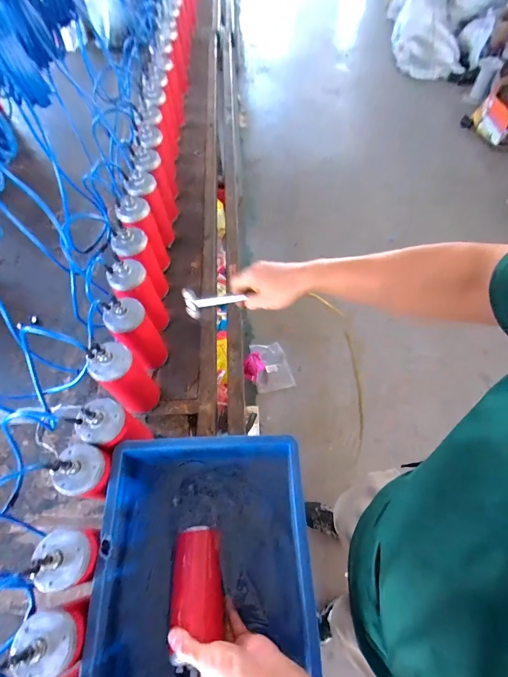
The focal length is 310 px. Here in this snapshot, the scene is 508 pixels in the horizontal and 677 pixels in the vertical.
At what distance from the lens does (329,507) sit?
3.820 feet

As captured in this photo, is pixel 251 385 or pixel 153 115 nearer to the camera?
pixel 153 115

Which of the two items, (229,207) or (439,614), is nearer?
(439,614)

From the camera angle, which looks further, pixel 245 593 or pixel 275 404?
pixel 275 404

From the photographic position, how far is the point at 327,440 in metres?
1.331

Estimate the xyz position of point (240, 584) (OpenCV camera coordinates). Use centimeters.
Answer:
(-2.0, 37.5, 41.4)

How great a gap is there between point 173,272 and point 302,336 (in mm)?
839

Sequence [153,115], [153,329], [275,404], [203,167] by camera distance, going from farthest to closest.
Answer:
1. [275,404]
2. [203,167]
3. [153,115]
4. [153,329]

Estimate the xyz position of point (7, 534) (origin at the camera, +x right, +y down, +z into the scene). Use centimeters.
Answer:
(-45.2, 36.7, 53.1)

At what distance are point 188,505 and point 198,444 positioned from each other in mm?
103

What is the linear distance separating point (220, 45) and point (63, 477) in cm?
194.8

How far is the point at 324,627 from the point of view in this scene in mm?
892

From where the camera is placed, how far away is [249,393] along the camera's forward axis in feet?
4.816

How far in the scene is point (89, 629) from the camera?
1.176ft

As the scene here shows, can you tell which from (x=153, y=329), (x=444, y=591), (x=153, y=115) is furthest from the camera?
(x=153, y=115)

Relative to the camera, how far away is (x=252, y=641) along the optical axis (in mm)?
341

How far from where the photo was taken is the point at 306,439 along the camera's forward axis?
1335 millimetres

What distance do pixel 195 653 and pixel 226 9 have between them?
2.426 meters

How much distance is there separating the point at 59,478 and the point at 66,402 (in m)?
0.280

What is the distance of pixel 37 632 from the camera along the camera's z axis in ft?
1.087

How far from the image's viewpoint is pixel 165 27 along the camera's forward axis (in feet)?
4.079

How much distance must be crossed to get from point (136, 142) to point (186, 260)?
0.995 feet

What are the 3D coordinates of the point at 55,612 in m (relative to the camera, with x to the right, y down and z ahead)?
(-0.249, 0.348, 0.345)
